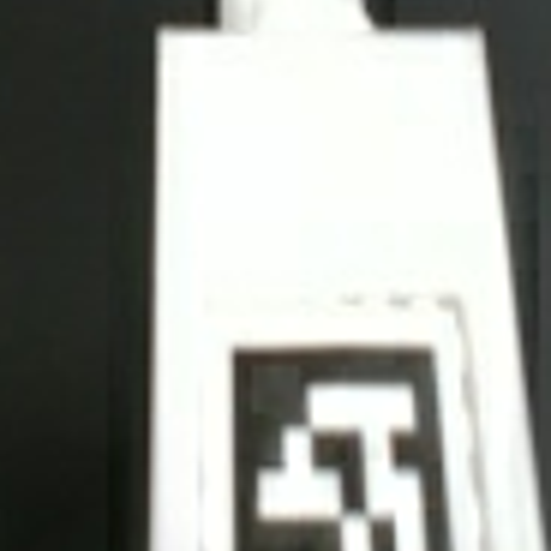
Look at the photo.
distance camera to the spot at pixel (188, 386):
0.09 m
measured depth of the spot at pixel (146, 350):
0.13 m
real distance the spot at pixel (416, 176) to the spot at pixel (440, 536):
0.02 m
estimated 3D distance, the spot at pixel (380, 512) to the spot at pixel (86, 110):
0.07 m
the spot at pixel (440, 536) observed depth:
0.09 m
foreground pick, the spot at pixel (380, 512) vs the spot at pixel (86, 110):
the spot at pixel (380, 512)
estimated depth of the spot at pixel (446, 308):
0.09 m
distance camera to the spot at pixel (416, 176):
0.10 m
